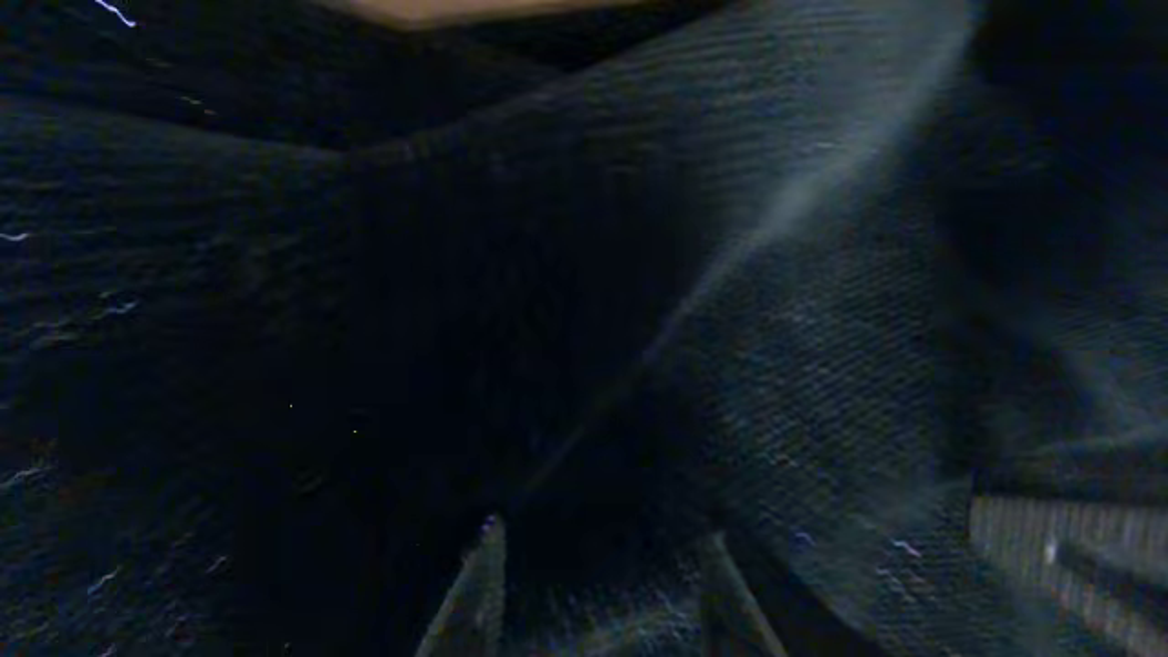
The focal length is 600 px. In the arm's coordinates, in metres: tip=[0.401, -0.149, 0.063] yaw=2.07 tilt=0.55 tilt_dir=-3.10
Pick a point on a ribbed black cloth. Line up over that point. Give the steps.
Ribbed black cloth: at (785, 274)
Going straight down, the gripper lands at: (527, 470)
Offset right in the image ≈ 0.080 m
Offset up in the image ≈ 0.053 m
Image right, in the arm's axes = (cos(yaw), sin(yaw)) = (cos(2.07), sin(2.07)) = (-0.479, 0.878)
Image up, in the arm's axes = (-sin(yaw), cos(yaw)) = (-0.878, -0.479)
Move = offset right × image right + offset up × image up = 0.080 × (-0.479, 0.878) + 0.053 × (-0.878, -0.479) = (-0.085, 0.045) m
Target = tip + move = (0.401, -0.149) + (-0.085, 0.045) = (0.316, -0.104) m
Length of the move = √((-0.085)² + 0.045²) = 0.096 m
Lined up to begin with (within 0.02 m)? 0.096 ≥ 0.02, so no
